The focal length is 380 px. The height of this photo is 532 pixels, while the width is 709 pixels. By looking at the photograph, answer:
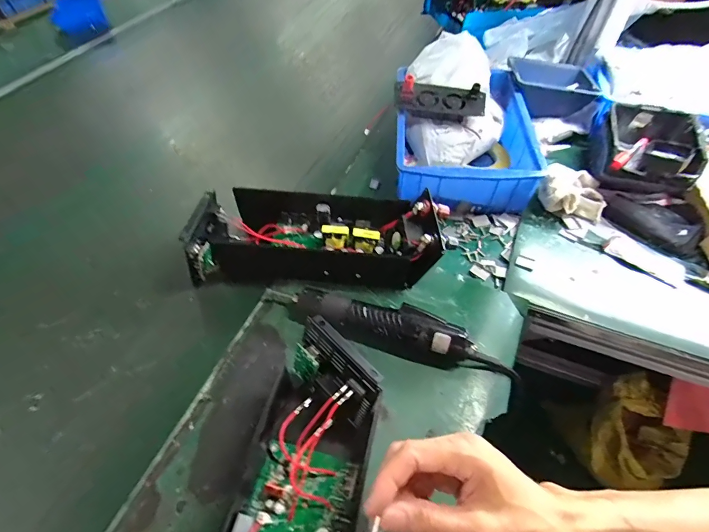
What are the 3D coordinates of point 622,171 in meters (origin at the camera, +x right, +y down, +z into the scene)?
(0.373, -0.132, 0.536)

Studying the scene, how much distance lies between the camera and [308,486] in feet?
1.14

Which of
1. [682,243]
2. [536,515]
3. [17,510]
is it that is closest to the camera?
[536,515]

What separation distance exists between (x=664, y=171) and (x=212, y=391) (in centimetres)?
63.3

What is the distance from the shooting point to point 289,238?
20.76 inches

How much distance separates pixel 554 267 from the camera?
501mm

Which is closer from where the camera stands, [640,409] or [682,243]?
[682,243]

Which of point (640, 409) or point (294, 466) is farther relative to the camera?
point (640, 409)

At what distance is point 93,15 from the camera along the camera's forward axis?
94.1cm

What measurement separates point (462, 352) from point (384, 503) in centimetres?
20.5

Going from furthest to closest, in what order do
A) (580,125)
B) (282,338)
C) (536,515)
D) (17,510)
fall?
1. (17,510)
2. (580,125)
3. (282,338)
4. (536,515)

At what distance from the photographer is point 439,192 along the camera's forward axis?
54.3cm

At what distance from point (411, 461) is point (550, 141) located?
58.1 centimetres

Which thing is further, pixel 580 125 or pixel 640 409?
pixel 640 409

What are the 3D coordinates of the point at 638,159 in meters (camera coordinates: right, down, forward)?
(0.384, -0.144, 0.519)

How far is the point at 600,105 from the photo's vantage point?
608 mm

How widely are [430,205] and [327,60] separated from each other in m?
0.64

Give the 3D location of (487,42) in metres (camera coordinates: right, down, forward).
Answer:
(0.243, -0.407, 0.701)

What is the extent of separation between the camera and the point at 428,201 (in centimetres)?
45.9

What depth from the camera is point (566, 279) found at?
494mm

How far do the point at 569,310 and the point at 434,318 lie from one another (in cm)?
19.8

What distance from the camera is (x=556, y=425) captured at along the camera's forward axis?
3.431 ft

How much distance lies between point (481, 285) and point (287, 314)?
24.7 centimetres
